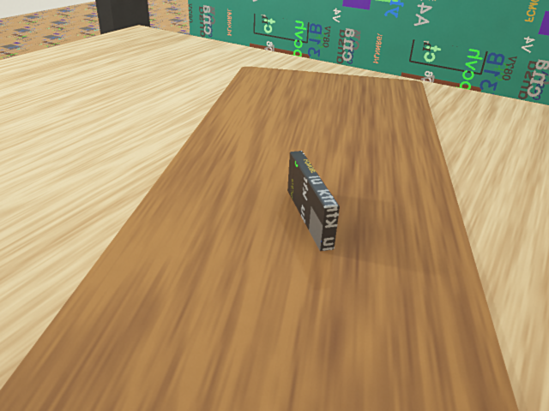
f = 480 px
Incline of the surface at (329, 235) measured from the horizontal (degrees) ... 90
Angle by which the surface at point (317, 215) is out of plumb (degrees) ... 0
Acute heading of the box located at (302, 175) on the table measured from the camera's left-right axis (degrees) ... 75
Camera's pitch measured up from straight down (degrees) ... 57
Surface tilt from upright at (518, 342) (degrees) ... 90
